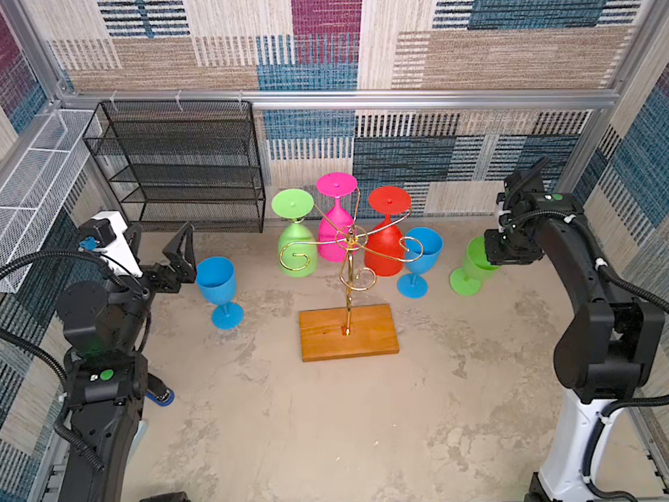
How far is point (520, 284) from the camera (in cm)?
107.2
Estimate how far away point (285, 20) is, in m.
0.844
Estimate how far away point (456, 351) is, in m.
0.973
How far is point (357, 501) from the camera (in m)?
0.793
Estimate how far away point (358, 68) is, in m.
0.926
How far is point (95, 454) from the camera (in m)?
0.465
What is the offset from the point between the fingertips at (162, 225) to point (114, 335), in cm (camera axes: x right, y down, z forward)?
-1.0, 14.7, -13.6
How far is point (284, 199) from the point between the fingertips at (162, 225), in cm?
22.0
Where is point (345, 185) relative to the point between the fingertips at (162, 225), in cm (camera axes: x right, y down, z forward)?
28.9, -8.6, 13.3
